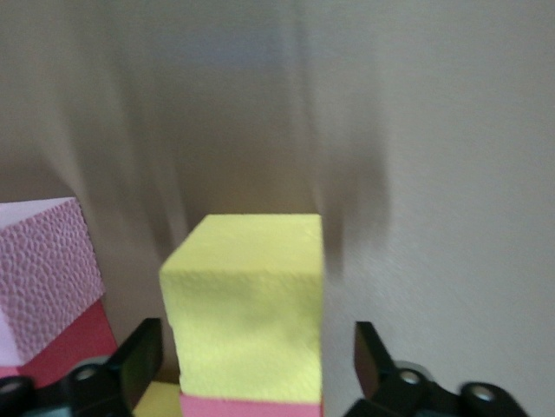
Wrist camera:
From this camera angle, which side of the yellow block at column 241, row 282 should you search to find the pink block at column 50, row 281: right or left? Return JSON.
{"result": "left"}
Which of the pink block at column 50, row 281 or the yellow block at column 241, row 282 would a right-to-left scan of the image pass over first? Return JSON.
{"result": "the yellow block"}
